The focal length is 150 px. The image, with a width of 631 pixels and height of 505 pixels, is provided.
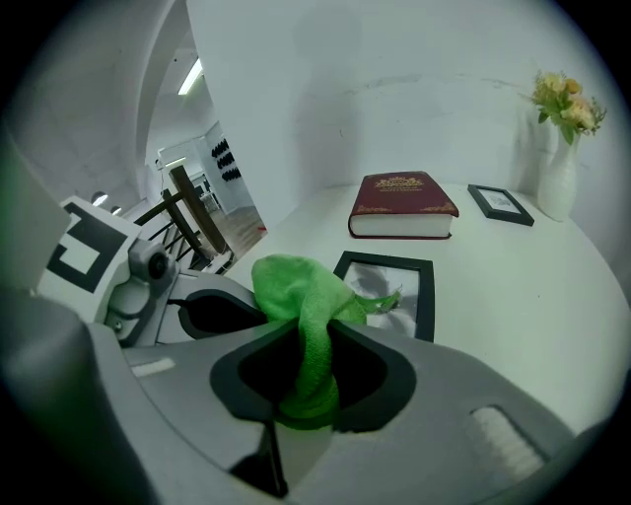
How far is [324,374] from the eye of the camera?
0.088 m

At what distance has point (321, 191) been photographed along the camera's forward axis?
19.03 inches

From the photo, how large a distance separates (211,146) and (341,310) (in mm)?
5129

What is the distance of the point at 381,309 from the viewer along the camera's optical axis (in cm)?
13.1

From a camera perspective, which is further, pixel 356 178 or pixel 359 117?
pixel 356 178

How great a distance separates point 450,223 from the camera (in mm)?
163

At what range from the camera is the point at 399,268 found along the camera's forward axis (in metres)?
0.159

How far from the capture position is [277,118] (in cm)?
40.8

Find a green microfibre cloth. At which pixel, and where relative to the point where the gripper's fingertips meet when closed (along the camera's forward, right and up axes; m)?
(295,291), offset (0.009, -0.010, 0.019)

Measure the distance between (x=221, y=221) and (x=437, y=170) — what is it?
450.0 centimetres

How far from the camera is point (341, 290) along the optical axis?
0.373 feet

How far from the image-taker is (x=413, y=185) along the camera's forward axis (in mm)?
240

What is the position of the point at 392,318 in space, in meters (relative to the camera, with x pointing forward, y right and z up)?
(0.120, 0.070, -0.063)

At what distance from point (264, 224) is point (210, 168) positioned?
4415 mm

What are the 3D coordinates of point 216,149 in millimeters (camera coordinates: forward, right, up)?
(3141, -2710, 2700)

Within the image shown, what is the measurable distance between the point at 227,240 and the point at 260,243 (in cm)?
265.3

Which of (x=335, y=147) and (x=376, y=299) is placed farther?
(x=335, y=147)

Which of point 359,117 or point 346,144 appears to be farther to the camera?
point 346,144
